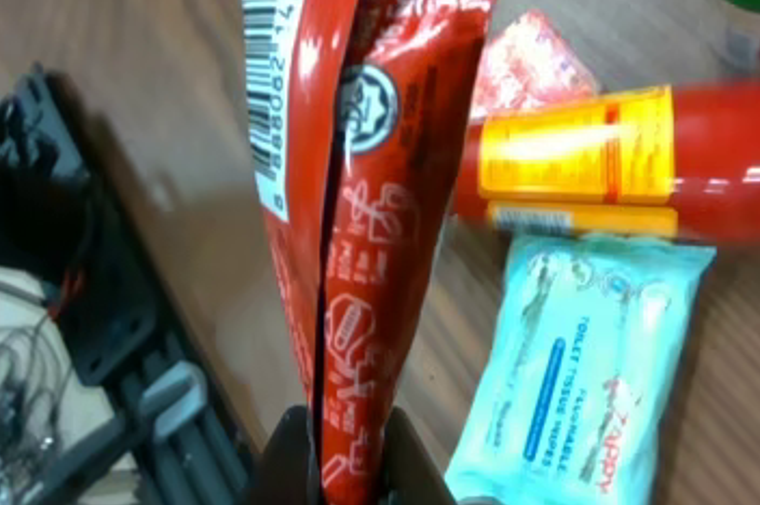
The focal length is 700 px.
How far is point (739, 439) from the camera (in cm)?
26.7
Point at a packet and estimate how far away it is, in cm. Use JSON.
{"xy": [553, 462], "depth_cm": 27.0}
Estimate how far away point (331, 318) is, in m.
0.072
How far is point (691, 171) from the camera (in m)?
0.247
